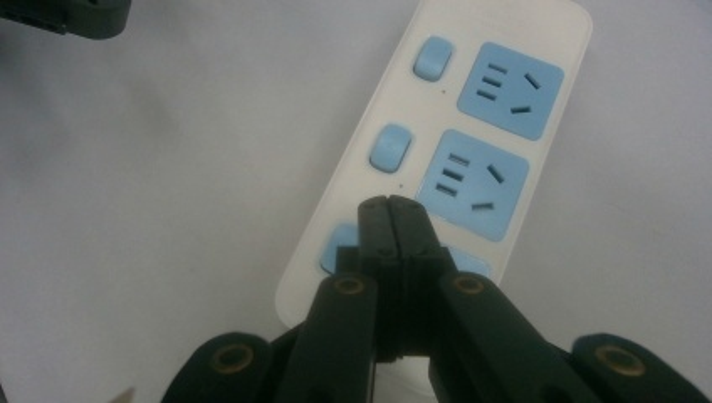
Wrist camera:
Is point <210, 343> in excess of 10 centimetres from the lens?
No
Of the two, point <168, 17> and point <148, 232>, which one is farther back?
point <168, 17>
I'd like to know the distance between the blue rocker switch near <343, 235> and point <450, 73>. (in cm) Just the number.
7.7
